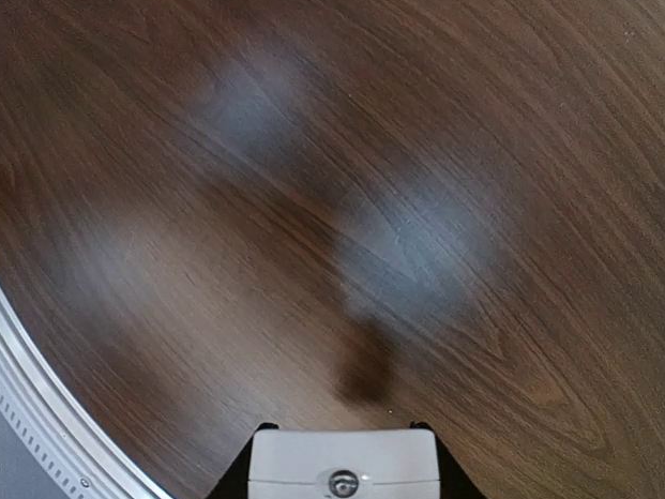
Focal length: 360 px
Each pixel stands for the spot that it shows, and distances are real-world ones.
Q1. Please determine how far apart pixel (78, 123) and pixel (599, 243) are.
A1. 40.9 cm

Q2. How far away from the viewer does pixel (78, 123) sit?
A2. 23.7 cm

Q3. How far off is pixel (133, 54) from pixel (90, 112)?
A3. 5.9 cm

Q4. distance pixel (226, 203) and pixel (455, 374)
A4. 18.5 cm

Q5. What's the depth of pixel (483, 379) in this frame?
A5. 21.6 cm

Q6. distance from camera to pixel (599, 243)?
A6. 20.6 cm

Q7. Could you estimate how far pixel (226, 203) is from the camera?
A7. 22.7 cm

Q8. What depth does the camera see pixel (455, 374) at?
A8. 21.7 cm

